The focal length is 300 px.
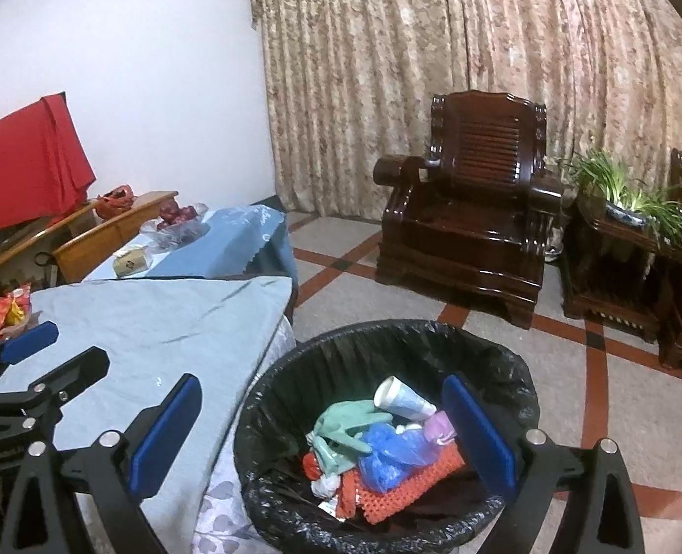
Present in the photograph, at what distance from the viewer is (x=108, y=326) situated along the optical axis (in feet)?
1.712

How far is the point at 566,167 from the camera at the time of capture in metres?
1.244

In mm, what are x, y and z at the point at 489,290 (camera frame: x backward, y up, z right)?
(-1158, -50, 625)

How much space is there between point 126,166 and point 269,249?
4.221 feet

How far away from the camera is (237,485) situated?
25.7cm

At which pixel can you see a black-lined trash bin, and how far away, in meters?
(273, 391), 0.354 meters

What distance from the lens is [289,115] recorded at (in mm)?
2312

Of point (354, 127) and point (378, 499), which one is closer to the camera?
point (378, 499)

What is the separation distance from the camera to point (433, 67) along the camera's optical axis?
1.504m

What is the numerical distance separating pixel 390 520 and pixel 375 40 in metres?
2.402

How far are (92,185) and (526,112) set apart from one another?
100.99 inches

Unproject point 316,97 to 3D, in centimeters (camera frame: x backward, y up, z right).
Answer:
(-208.7, 143.8, -17.2)

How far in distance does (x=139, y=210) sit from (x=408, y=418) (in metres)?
1.642

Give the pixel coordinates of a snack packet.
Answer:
(9,310)

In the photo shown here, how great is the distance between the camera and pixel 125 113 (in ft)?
4.498

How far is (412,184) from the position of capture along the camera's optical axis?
1.343 m

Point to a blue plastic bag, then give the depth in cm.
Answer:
[387, 450], 31.5 cm

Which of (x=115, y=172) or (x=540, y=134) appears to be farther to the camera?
(x=115, y=172)

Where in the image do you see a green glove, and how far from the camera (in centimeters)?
(343, 423), 38.1 centimeters

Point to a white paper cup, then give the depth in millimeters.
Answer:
(402,401), 381 millimeters

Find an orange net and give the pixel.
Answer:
(402, 490)

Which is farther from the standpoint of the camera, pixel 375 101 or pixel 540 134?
pixel 375 101

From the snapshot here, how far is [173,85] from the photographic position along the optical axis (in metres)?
1.590
